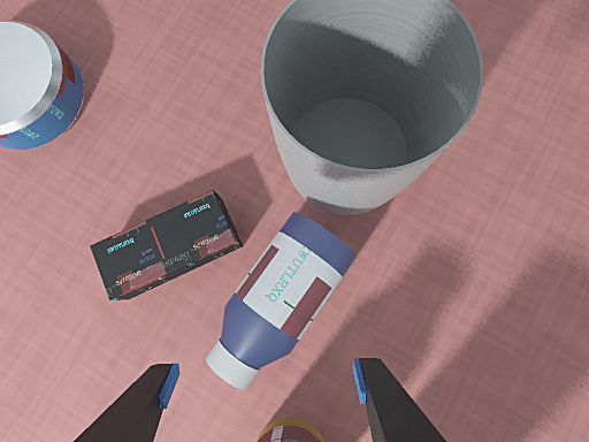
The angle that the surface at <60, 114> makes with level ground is 90°.
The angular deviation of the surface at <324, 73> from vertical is 3°.
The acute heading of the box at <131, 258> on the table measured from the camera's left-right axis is 25°.
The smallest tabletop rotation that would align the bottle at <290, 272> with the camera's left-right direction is 54°.
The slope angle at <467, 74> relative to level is 90°.
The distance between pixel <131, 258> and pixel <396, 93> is 19.9 centimetres.
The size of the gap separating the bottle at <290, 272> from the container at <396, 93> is 1.4 centimetres.
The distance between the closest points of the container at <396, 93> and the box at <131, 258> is 4.7 centimetres.
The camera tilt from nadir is 11°.
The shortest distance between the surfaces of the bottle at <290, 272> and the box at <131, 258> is 1.8 centimetres.
